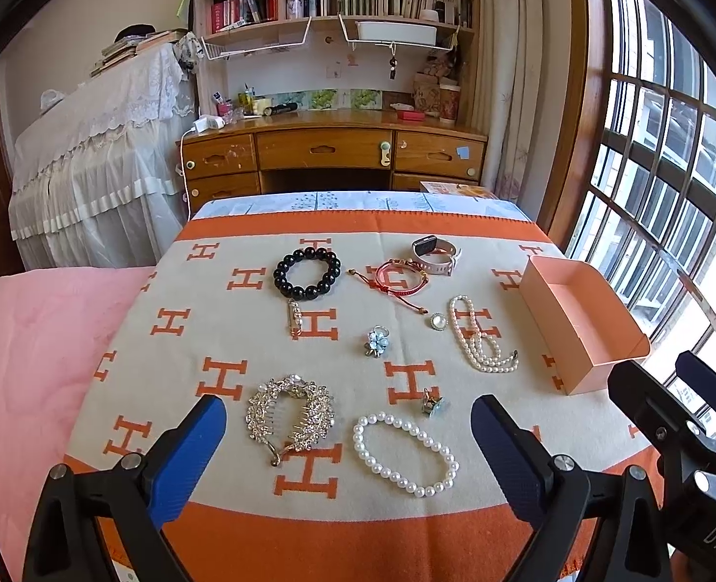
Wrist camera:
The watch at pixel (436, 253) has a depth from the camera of 41.4 cm.
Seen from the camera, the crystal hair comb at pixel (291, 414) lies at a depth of 22.8 cm.
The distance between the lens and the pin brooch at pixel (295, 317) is 30.7 cm.
